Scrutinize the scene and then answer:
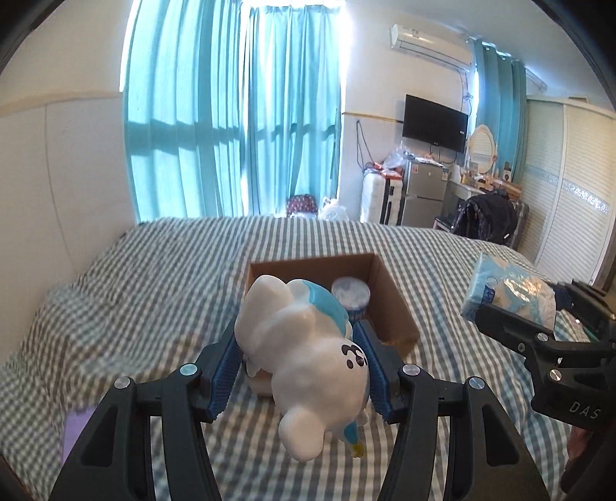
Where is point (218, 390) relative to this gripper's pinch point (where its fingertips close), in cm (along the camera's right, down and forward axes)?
(-2.8, 0.9, -6.1)

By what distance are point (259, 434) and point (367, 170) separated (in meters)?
2.120

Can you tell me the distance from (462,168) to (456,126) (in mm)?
427

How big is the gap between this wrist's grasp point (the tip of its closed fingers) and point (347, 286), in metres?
0.234

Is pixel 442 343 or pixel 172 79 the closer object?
pixel 442 343

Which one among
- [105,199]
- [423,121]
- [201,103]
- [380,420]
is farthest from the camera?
[423,121]

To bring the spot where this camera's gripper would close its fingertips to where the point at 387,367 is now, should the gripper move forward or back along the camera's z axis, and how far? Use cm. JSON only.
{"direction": "back", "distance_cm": 5.5}

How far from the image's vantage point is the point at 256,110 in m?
1.844

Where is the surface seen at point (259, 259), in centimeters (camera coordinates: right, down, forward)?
(-8.9, -0.9, 53.2)

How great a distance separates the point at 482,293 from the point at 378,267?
268 mm

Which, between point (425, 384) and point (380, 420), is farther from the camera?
point (380, 420)

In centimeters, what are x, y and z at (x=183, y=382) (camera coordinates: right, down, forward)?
(-3.8, 3.9, 6.5)

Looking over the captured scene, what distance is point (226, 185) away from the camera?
1.665 m

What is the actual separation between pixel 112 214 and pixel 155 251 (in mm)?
244

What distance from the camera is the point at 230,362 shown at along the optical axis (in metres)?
0.088

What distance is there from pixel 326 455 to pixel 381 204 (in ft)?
6.046

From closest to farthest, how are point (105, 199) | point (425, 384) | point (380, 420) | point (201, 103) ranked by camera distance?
point (425, 384)
point (380, 420)
point (105, 199)
point (201, 103)

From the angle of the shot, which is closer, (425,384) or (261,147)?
(425,384)

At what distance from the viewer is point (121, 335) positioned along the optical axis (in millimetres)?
337

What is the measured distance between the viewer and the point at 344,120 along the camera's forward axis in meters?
1.840

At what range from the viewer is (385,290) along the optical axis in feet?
1.141

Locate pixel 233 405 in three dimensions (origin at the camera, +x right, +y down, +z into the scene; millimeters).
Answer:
(-87, 186, 263)

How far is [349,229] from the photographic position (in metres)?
0.630

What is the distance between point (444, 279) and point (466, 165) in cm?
212.3

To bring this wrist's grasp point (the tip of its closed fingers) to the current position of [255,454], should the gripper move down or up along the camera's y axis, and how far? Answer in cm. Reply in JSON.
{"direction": "down", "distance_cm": 19.5}

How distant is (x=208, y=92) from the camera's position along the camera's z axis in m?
1.072

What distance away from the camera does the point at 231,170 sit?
176.7 cm
